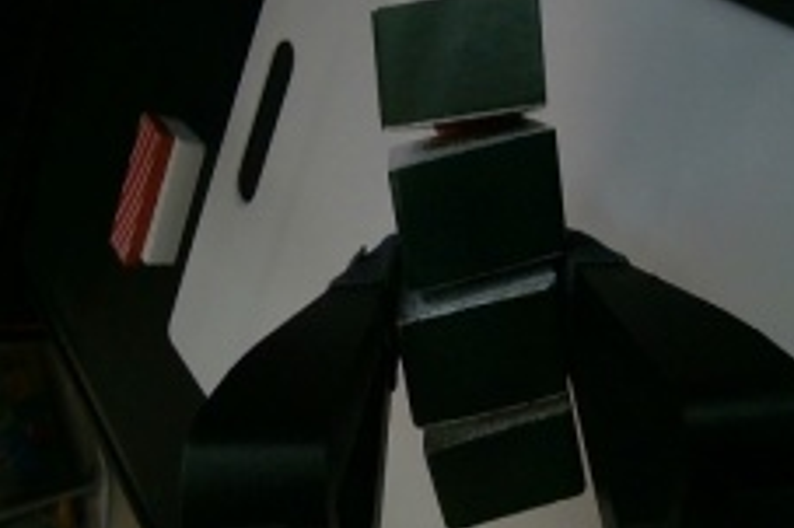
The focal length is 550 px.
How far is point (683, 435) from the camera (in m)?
0.07
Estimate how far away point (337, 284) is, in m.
0.11
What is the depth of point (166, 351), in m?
0.39
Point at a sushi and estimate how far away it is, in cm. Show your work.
Location: (473, 201)
Endpoints: (395, 227), (559, 187)
Span in pixels = sqrt((559 - 395)^2 + (227 - 187)^2) = 169 px
Actual span: about 3.3 cm
Distance from the camera = focal length * actual span / span in pixels = 550 * 3.3 / 169 = 10.7 cm
